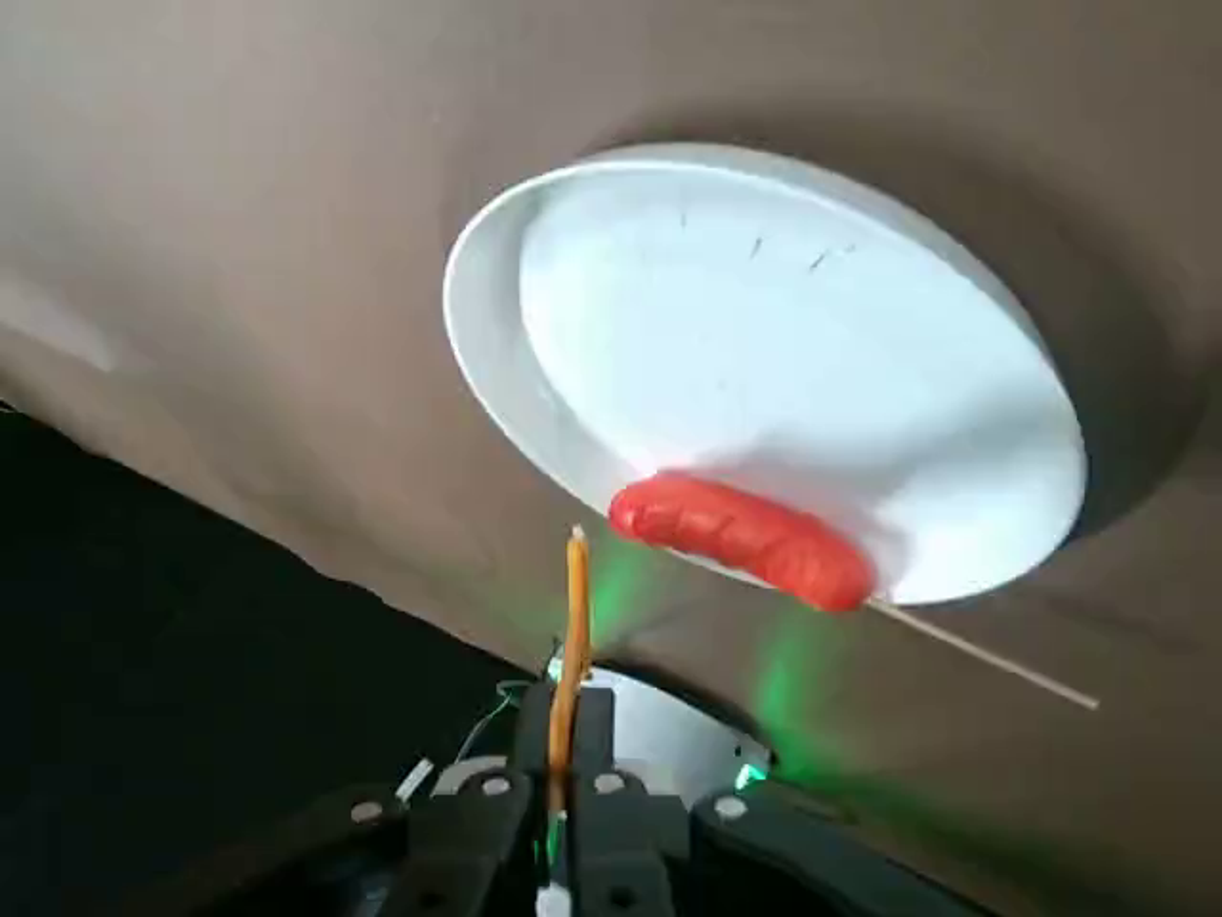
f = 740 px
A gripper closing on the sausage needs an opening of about 1.0 inches.
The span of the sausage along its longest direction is 3.7 inches.
